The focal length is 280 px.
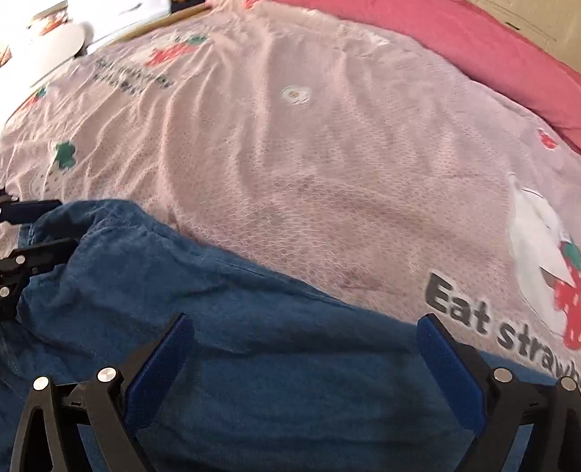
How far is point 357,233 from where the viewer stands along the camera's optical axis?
16.7cm

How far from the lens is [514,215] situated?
0.171 meters

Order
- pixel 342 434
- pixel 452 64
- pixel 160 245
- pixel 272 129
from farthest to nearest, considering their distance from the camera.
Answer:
1. pixel 452 64
2. pixel 272 129
3. pixel 160 245
4. pixel 342 434

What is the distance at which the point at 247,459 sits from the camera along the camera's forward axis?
0.092 m

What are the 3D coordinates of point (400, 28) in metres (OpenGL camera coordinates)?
(0.180, 0.355, -0.339)

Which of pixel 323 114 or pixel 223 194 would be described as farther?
pixel 323 114

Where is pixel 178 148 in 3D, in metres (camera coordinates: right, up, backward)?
(-0.092, 0.071, -0.203)

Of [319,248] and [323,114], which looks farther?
[323,114]

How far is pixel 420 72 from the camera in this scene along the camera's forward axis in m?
0.283

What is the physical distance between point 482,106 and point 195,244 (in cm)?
34.9

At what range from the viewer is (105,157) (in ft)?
0.665

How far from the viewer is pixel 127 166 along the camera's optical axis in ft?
0.645

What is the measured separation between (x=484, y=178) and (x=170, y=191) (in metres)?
0.253

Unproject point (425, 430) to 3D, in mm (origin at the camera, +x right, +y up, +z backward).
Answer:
(66, -96, -98)

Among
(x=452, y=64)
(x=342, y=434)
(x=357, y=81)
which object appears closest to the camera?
(x=342, y=434)

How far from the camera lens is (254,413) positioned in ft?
0.353

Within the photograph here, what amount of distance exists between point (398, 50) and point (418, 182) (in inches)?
10.64

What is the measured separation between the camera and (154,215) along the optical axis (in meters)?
0.172

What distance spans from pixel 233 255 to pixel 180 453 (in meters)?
0.110

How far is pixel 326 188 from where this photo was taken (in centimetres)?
18.6

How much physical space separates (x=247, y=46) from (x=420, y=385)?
41.5cm

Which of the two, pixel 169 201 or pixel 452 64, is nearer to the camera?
pixel 169 201

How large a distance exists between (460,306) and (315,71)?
281mm
